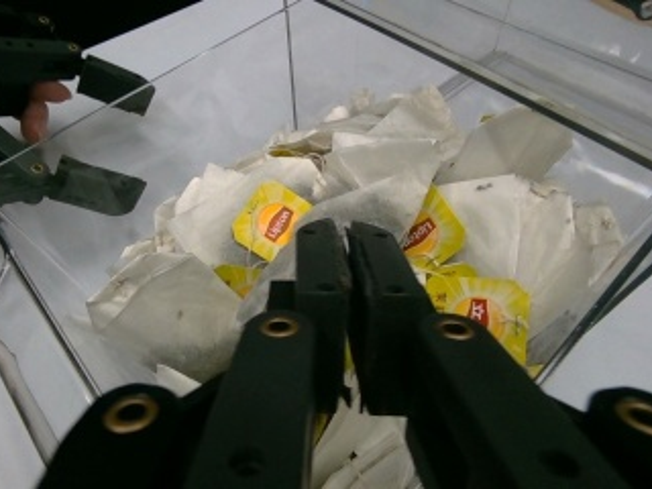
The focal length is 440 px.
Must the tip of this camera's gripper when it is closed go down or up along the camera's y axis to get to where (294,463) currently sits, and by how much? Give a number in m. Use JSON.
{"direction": "down", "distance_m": 0.017}

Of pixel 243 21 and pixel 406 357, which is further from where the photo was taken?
pixel 243 21

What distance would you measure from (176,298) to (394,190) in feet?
0.250

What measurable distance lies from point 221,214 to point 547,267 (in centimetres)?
10.7

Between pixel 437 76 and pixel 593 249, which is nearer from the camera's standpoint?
pixel 593 249

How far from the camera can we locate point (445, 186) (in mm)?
154

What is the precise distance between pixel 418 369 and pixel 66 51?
261 millimetres

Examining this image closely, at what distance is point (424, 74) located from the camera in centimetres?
31.1

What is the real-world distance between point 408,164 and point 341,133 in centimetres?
3.1

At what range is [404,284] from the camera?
83 mm

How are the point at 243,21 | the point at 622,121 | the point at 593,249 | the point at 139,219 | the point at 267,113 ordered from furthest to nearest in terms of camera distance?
the point at 243,21 → the point at 622,121 → the point at 139,219 → the point at 267,113 → the point at 593,249

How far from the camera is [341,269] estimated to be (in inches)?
3.53

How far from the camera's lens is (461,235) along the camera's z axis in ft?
0.480

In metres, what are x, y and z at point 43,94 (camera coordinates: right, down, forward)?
(-0.162, -0.086, 0.244)

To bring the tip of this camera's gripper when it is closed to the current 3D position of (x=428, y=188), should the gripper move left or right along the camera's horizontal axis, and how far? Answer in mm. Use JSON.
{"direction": "right", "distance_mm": 32}

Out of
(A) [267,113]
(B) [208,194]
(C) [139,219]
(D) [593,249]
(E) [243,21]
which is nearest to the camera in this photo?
(D) [593,249]

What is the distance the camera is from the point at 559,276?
0.135 meters

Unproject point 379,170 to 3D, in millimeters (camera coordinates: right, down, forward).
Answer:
(18, -24, 147)

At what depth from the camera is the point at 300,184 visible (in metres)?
0.165

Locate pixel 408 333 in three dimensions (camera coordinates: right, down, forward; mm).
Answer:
(14, 16, 78)

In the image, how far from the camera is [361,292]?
0.085 m

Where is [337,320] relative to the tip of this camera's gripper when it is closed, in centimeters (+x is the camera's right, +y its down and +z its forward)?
(-0.1, 0.7, -3.3)

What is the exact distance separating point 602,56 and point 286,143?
10.66 inches

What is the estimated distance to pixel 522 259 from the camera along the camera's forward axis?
0.461ft

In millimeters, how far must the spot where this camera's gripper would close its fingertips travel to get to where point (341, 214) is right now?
37

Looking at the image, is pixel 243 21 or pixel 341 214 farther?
pixel 243 21

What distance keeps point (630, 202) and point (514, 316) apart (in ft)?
0.520
